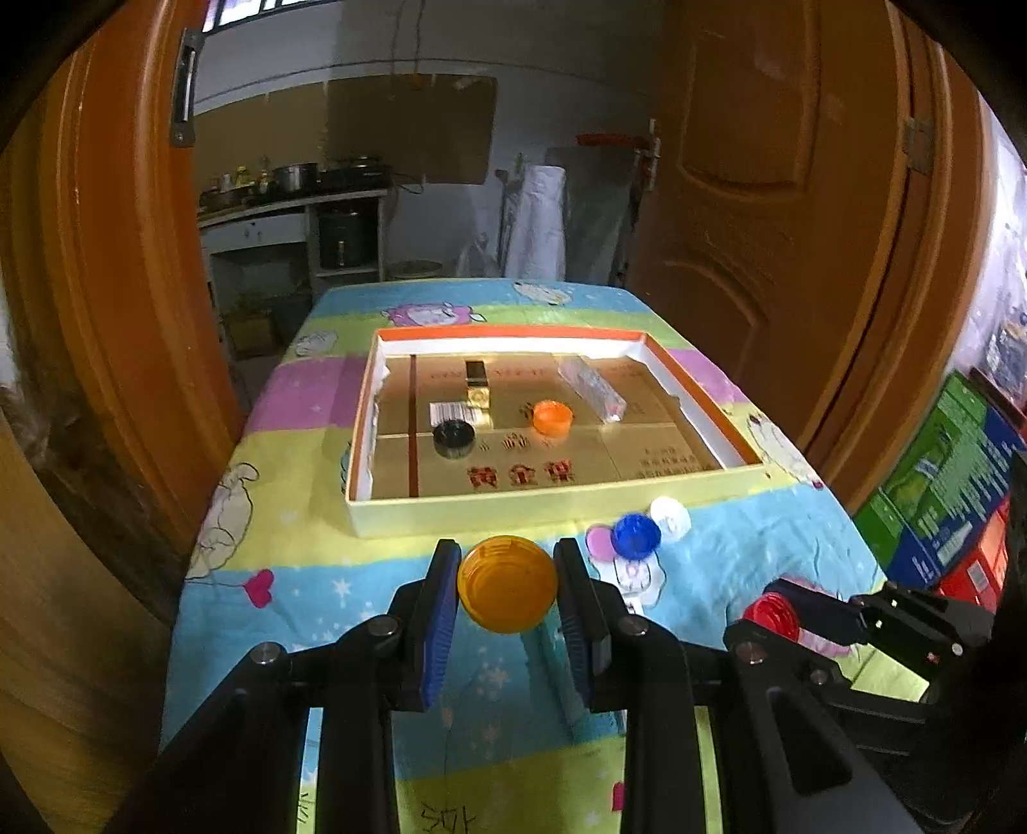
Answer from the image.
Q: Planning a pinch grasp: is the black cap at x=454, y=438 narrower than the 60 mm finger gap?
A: Yes
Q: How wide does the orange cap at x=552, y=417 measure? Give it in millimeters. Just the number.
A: 32
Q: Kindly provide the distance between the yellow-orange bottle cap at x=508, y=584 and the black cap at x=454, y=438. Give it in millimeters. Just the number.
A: 176
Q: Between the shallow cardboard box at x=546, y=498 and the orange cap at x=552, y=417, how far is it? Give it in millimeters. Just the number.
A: 96
